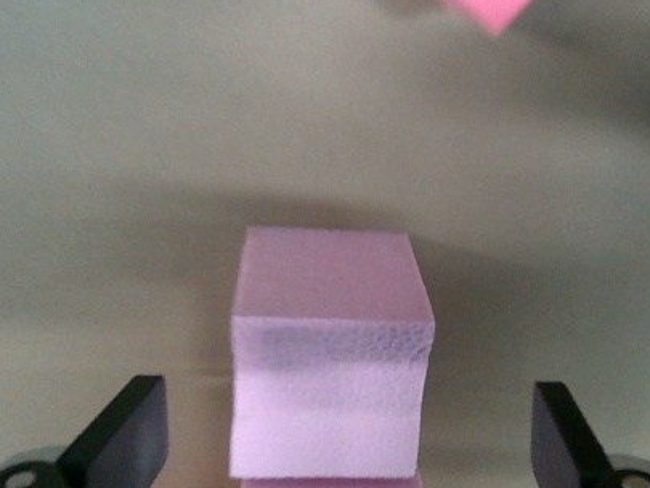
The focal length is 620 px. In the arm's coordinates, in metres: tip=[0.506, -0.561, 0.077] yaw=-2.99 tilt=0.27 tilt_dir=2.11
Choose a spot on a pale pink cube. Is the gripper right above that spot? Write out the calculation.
Pale pink cube: at (333, 349)
Where the gripper would land: (348, 371)
Error right in the picture ≈ -0.005 m
Error up in the picture ≈ 0.008 m
Picture right, in the arm's axes = (cos(yaw), sin(yaw)) = (cos(-2.99), sin(-2.99)) = (-0.989, -0.151)
Picture up, in the arm's axes = (-sin(yaw), cos(yaw)) = (0.151, -0.989)
Move = error right × picture right + error up × picture up = -0.005 × (-0.989, -0.151) + 0.008 × (0.151, -0.989) = (0.006, -0.007) m
New position = tip + move = (0.506, -0.561) + (0.006, -0.007) = (0.512, -0.568) m
Distance to move = √(0.006² + (-0.007)²) = 0.009 m
Lined up (within 0.02 m)? 0.009 < 0.02, so yes
